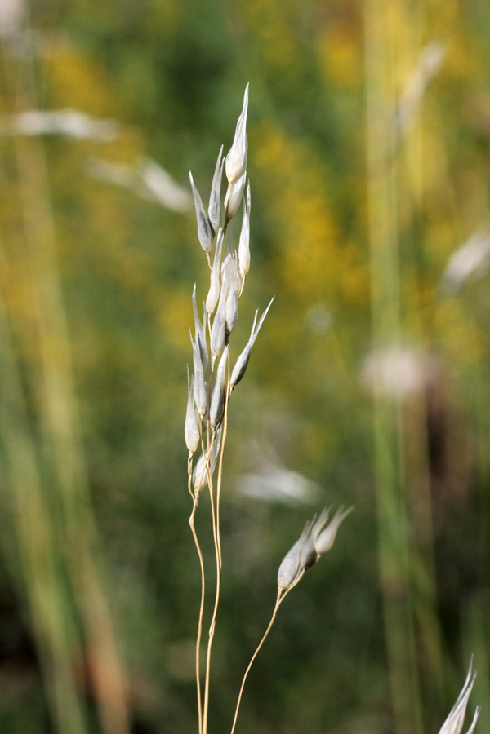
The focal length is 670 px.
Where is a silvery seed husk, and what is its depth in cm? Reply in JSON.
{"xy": [238, 145], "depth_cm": 6.7}
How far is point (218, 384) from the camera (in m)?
0.07
